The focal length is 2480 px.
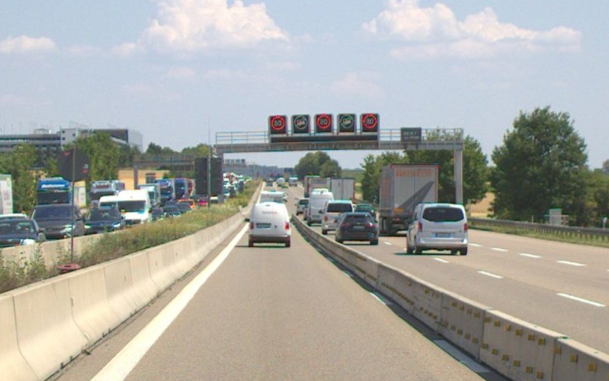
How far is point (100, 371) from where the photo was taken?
23.7 m

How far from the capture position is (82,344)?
24558 mm

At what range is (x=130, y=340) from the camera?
29.2m

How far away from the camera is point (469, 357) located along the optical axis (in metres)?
26.1

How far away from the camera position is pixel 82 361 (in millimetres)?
23920

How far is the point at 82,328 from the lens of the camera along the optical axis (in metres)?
25.6

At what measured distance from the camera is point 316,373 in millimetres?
23613
